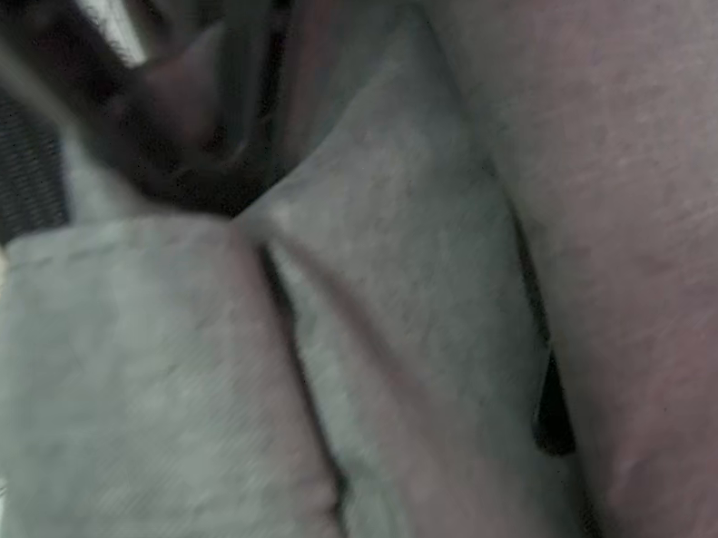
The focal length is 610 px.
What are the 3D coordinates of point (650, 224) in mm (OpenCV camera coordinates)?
(50, -7, 100)

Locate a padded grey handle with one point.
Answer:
(159, 404)

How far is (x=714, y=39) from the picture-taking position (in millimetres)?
109

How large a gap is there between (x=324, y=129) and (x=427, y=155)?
0.017m

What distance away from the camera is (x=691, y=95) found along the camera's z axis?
105 mm

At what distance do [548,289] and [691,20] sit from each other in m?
0.056

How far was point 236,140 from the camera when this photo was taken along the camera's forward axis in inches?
3.61

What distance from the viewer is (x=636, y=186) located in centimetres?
9.9

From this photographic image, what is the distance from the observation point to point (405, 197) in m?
0.095

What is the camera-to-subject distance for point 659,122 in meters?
0.102

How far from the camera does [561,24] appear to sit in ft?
0.324

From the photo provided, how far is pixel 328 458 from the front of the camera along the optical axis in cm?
8.0

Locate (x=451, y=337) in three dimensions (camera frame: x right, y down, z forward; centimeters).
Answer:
(1.5, 1.0, 9.5)

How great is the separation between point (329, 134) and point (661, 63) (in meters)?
0.060
